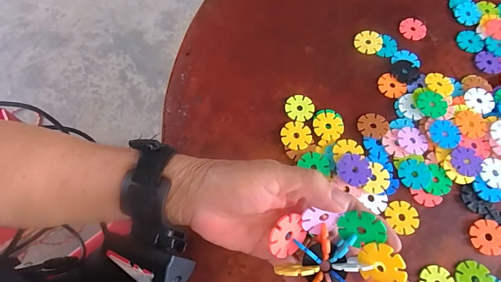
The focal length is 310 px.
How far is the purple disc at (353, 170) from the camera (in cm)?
31.0
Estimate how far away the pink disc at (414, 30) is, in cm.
38.9
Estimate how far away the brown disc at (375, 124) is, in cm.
33.3
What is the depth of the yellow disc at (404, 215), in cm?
30.0
